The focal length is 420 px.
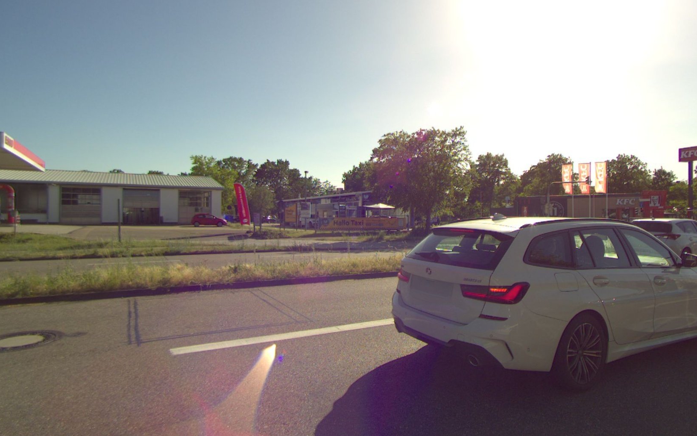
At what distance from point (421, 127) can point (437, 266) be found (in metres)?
30.1

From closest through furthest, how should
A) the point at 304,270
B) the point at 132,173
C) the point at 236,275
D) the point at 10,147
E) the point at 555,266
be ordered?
the point at 555,266
the point at 236,275
the point at 304,270
the point at 10,147
the point at 132,173

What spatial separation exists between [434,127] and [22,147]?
31.0 m

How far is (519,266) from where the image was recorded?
3404 millimetres

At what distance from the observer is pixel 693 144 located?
7493 cm

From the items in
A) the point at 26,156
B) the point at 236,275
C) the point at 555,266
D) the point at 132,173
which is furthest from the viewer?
the point at 132,173

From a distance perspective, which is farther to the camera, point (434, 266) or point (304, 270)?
point (304, 270)

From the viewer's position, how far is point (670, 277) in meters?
4.25

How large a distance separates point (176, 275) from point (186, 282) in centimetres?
33

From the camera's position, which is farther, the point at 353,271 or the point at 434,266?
the point at 353,271

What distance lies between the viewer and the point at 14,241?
2112 centimetres

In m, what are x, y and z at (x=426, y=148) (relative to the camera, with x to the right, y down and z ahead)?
(6.39, -5.46, 34.08)

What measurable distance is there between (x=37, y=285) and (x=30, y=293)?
0.35m

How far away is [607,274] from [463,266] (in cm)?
145

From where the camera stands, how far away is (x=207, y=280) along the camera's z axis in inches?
326

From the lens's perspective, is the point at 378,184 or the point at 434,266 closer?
the point at 434,266

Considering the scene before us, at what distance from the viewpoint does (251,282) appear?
864 centimetres

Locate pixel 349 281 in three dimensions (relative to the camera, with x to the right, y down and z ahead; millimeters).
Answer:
(43, 1279, 8929)

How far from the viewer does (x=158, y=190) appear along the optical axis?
173 ft

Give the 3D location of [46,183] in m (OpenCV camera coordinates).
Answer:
(-32.83, -3.69, 47.64)

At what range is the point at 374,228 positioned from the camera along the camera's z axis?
35760 millimetres

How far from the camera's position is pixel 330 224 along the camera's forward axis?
1361 inches

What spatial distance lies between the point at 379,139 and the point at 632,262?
30.1 meters
